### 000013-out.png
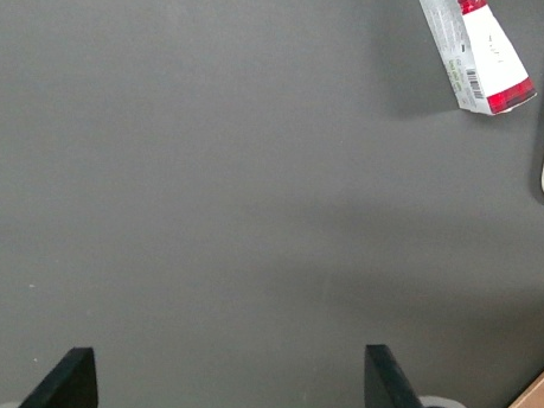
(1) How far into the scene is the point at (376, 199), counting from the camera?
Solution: 53.7 centimetres
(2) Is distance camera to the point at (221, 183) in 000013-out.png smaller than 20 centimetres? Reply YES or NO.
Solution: NO
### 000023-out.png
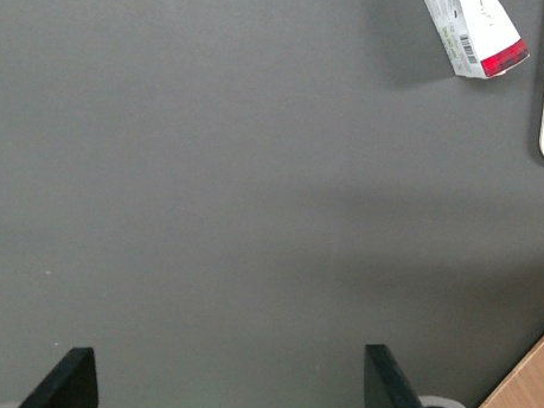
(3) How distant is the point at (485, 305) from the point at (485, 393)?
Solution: 13.3 centimetres
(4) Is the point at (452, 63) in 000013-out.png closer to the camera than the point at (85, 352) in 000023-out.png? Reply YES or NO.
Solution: NO
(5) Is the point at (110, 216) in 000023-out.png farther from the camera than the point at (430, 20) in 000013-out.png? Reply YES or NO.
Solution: YES
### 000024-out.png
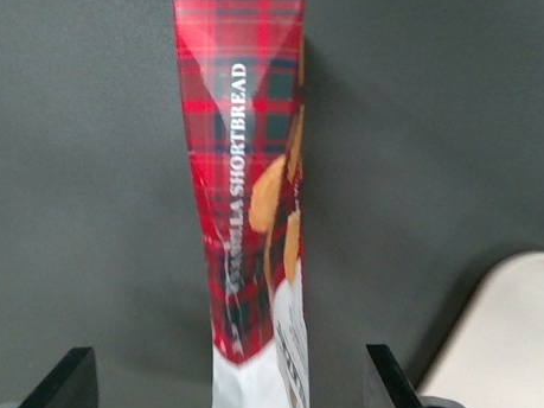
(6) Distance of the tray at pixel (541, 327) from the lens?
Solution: 27.1 centimetres
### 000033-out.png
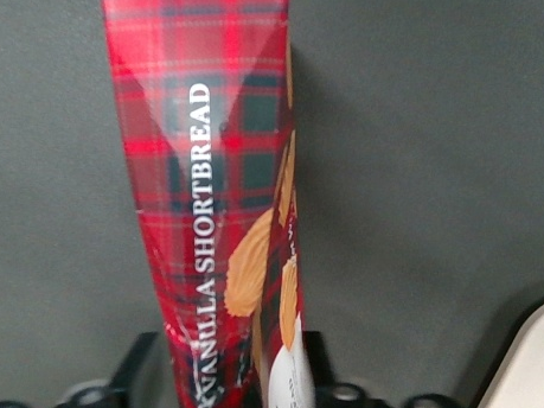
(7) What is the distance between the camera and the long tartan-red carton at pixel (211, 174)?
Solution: 9.6 centimetres
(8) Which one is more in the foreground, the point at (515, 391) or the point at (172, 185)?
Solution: the point at (172, 185)
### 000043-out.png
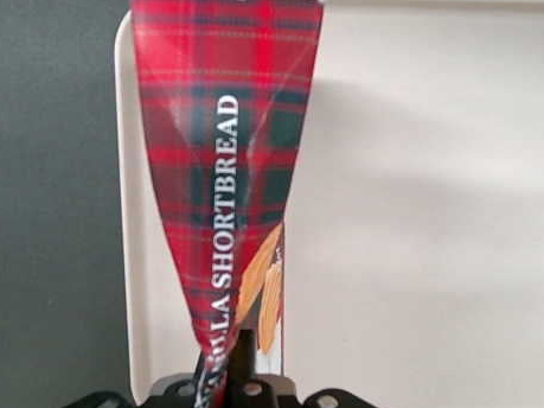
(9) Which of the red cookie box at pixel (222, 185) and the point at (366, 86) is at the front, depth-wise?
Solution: the red cookie box at pixel (222, 185)
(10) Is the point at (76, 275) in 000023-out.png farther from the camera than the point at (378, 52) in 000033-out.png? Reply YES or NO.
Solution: YES
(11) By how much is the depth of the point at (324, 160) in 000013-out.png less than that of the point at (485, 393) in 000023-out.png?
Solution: 9.4 centimetres
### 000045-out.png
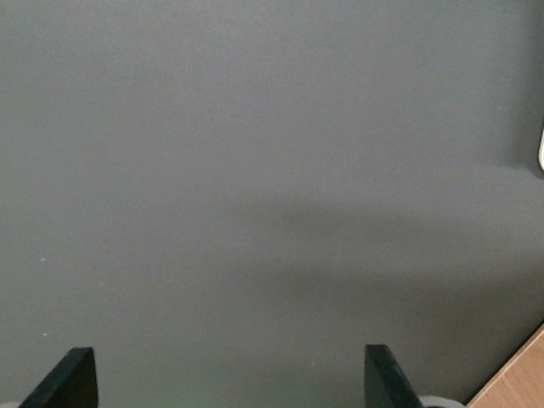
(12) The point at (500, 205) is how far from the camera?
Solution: 57.7 centimetres
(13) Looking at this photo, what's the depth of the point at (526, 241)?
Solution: 59.0 centimetres
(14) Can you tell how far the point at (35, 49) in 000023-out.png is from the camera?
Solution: 53.5 centimetres
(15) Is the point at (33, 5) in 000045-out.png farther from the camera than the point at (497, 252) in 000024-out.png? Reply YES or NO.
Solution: YES
